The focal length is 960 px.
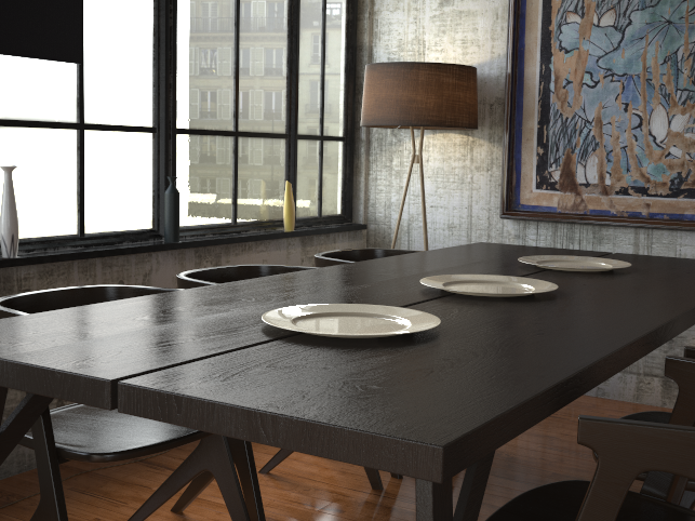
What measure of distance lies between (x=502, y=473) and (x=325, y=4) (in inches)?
134

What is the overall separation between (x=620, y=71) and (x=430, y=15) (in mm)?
1407

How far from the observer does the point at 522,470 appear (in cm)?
461

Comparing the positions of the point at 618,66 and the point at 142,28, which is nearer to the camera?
the point at 142,28

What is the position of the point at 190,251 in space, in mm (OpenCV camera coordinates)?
(-863, -51, 5321)

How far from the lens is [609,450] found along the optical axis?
6.32ft

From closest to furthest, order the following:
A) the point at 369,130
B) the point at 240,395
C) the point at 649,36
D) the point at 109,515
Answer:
1. the point at 240,395
2. the point at 109,515
3. the point at 649,36
4. the point at 369,130

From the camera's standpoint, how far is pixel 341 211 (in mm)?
6772

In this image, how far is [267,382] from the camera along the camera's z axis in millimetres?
2132

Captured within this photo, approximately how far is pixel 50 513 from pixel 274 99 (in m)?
3.59

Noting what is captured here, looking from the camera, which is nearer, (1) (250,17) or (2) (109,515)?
(2) (109,515)

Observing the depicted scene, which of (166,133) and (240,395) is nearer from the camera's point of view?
(240,395)

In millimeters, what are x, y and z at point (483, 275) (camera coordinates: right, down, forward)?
(559, 60, 3911)

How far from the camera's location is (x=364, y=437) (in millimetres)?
1775

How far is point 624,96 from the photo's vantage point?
5.75 meters

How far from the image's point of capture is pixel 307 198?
641 cm

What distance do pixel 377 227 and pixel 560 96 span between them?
5.33 ft

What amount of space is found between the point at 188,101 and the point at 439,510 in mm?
3861

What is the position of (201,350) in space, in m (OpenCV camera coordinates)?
(-0.37, 0.23, 2.44)

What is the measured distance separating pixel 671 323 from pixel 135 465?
8.76 feet

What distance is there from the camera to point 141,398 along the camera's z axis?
207cm

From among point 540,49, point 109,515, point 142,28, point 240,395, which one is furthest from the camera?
point 540,49

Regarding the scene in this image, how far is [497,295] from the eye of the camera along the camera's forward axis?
3478 mm
